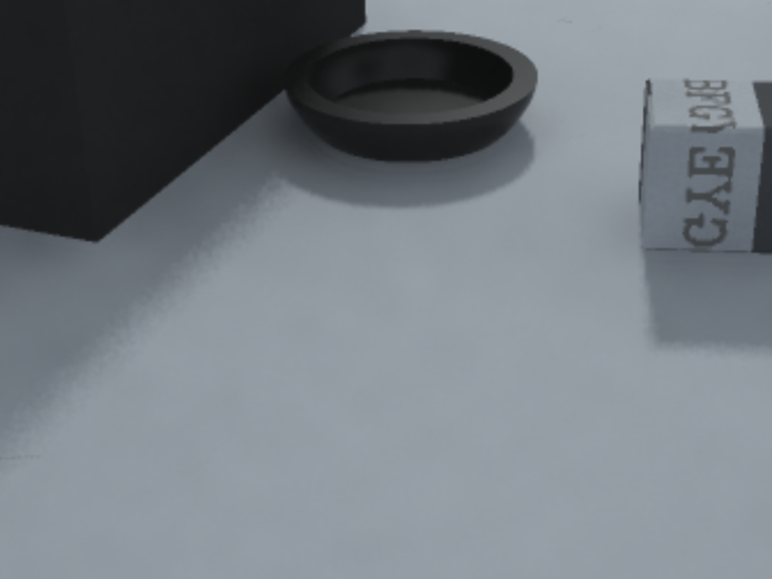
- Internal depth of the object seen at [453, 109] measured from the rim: 0.8cm
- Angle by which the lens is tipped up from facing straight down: 60°
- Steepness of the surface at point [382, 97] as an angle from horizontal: 0°
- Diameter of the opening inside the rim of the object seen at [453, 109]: 4.2cm
